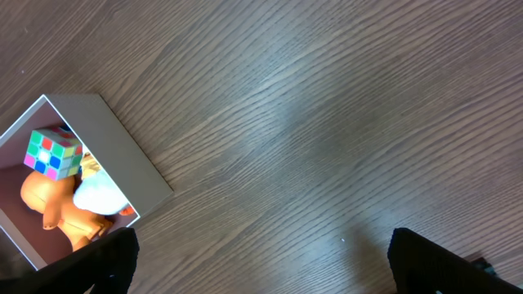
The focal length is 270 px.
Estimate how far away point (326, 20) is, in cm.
33.8
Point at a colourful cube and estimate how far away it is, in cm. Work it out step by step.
Position in the image: (53, 155)
Edges: (48, 176), (61, 127)
Size in pixels = sqrt((61 - 48)**2 + (176 - 127)**2) = 51 px
Actual size ~ 7.5 cm
Distance = focal length * actual size / size in pixels = 270 * 7.5 / 51 = 39.7 cm
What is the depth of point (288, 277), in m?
0.417
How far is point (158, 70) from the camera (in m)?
0.385
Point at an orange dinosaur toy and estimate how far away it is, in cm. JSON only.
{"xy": [46, 193], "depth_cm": 38.7}
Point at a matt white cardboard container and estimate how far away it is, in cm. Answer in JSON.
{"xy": [78, 110], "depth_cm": 34.9}
